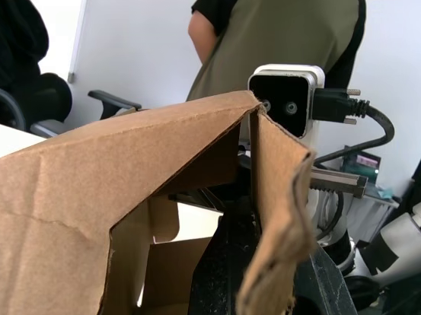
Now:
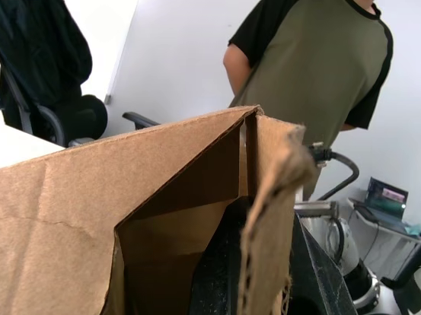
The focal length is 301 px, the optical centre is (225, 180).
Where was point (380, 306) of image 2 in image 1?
[354, 270]
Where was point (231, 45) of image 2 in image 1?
[194, 12]
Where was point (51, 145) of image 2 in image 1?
[7, 129]
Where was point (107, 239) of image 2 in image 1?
on the gripper
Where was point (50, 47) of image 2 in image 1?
out of view
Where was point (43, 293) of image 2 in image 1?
on the gripper
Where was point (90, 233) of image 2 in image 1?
on the gripper
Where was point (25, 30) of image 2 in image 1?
out of view
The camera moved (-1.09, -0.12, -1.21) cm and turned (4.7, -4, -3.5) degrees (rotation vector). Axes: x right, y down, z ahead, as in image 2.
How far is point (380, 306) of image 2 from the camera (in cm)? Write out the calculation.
Match in image 1: (354, 270)
Lens distortion: small
Corrected for the turn = (354, 270) rotated by (-4.7, 4, 3.5) degrees = (377, 310)
Parallax in y = 310 − 306 = 4 px, too small to triangulate
Estimated depth ≈ 35.2 cm
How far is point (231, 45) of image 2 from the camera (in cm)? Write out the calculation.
Match in image 1: (194, 12)
Lens distortion: small
Corrected for the turn = (194, 12) rotated by (-4.7, 4, 3.5) degrees = (225, 43)
Parallax in x = 225 − 231 = -6 px, too small to triangulate
Estimated depth ≈ 90.3 cm
